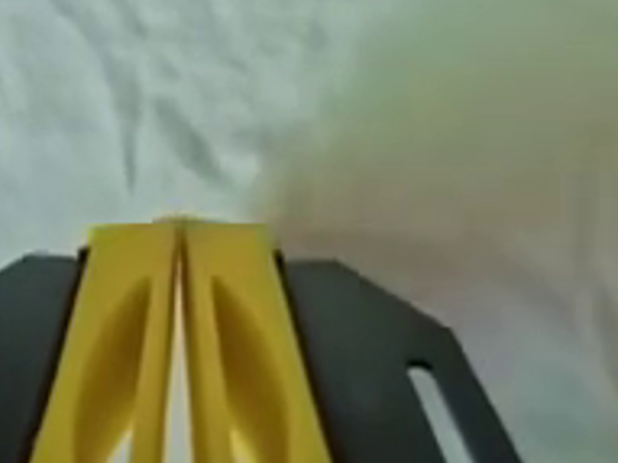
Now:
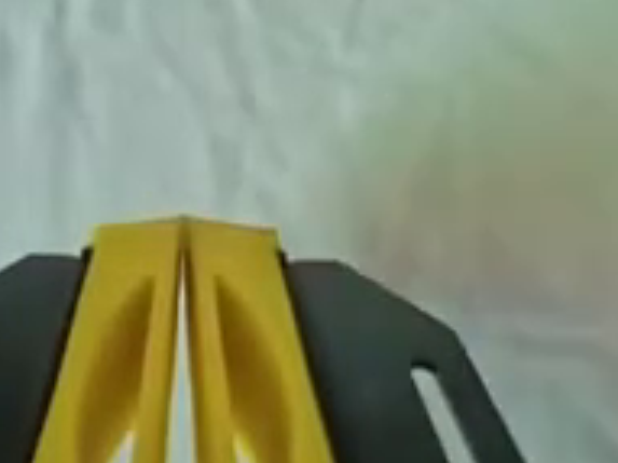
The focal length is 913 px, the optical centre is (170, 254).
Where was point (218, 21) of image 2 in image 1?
out of view
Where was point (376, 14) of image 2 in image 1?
out of view
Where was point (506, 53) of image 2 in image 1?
out of view
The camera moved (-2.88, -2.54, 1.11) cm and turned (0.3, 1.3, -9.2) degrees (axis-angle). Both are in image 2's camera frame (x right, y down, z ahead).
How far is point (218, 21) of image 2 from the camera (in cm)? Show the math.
Same point in image 1: out of view, so can't triangulate
Estimated depth: about 27.5 cm
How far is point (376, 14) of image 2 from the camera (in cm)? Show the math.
Same point in image 1: out of view, so can't triangulate
Estimated depth: about 25.1 cm
